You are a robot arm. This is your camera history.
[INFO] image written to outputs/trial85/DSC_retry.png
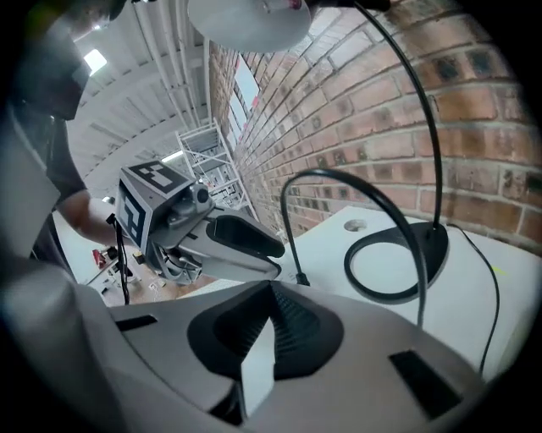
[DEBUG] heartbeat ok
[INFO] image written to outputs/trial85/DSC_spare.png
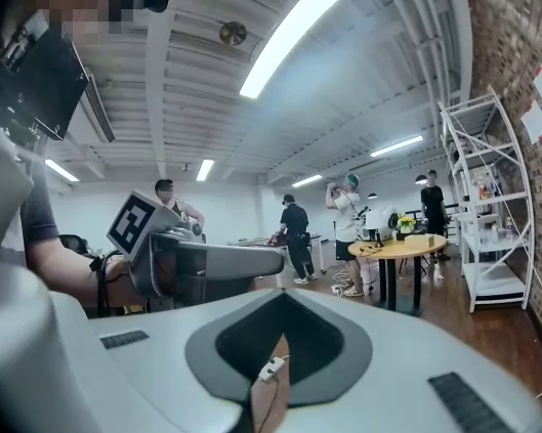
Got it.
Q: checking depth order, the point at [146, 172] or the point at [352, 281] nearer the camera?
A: the point at [352, 281]
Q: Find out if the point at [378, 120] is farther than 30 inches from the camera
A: yes
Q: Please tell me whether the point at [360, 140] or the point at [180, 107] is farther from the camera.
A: the point at [360, 140]
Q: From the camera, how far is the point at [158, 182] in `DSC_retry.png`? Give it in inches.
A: 3.8 inches
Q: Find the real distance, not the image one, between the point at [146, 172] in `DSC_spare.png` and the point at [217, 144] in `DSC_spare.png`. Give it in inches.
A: 87.6 inches
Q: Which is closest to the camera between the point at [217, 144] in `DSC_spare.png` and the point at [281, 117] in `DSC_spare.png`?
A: the point at [281, 117] in `DSC_spare.png`
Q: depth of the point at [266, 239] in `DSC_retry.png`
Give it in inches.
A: 6.0 inches
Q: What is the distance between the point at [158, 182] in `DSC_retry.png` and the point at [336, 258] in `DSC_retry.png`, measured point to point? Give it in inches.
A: 11.1 inches
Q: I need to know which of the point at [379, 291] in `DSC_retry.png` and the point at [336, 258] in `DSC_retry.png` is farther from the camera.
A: the point at [336, 258] in `DSC_retry.png`
